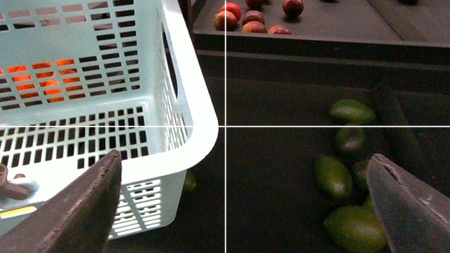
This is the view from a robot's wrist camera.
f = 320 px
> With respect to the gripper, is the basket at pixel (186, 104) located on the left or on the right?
left
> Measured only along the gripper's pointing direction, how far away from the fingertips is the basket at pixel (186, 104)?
0.13 metres
